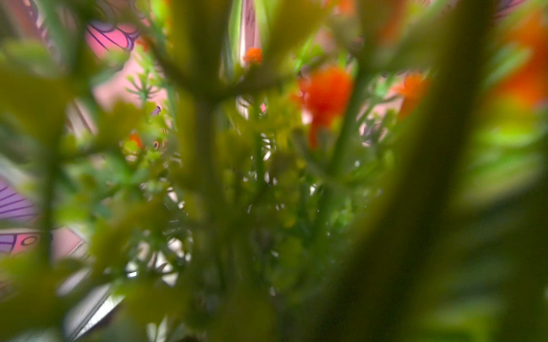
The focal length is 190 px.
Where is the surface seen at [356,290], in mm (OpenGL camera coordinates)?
(22, -28, -46)

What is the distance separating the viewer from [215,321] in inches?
2.08

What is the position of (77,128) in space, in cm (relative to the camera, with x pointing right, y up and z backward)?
(-6.2, 1.2, -6.4)

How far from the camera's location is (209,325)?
0.174 feet

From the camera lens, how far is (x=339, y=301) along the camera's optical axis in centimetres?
6.1

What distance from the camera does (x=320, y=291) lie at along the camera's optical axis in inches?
2.13

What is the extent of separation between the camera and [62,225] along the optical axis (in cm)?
6.2

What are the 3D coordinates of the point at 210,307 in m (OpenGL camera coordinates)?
(-0.016, -0.038, -0.056)

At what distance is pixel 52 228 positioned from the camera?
0.205 ft

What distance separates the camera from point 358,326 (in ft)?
0.197

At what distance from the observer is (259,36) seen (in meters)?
0.064

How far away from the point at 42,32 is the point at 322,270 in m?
0.108

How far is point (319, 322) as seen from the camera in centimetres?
6.2
